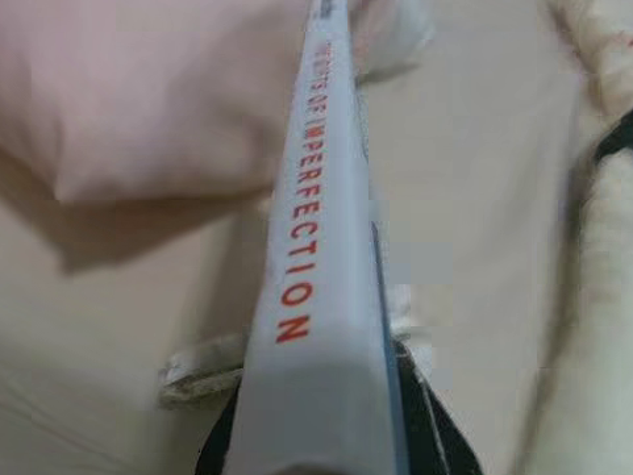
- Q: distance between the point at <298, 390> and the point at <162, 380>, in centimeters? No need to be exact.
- 23 centimeters
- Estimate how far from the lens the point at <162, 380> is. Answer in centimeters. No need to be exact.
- 27 centimeters
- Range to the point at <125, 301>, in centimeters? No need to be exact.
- 28 centimeters
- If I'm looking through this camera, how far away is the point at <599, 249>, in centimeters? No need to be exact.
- 37 centimeters
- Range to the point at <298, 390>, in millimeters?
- 66 millimeters
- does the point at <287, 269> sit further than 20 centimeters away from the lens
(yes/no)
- No
